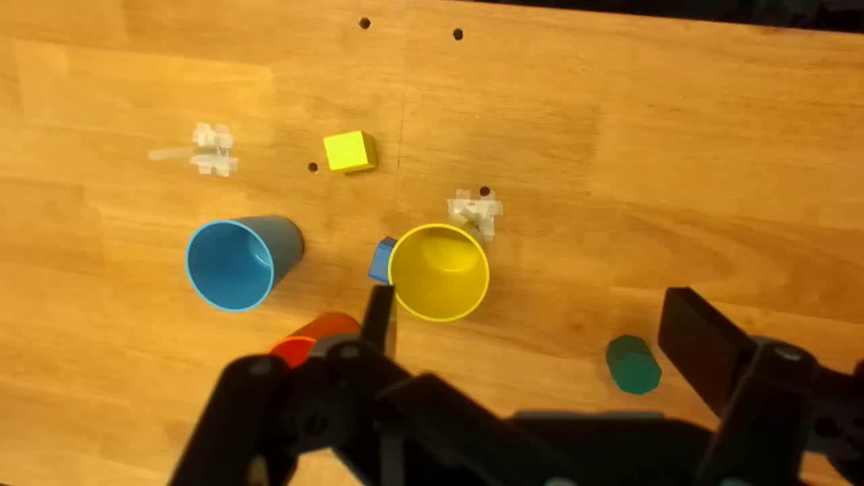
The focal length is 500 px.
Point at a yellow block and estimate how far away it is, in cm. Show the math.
Location: (348, 152)
Endpoints: (326, 157), (375, 148)
Size in the image = √((375 - 326)² + (157 - 148)²) = 50 px
Actual size ≈ 4.3 cm
Depth = focal length × actual size / size in the image = 500 × 4.3 / 50 = 43.0 cm
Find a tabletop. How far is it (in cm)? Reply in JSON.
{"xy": [709, 135], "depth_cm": 39.5}
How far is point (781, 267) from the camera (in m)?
0.410
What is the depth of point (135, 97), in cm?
47.3
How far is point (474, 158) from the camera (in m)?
0.432
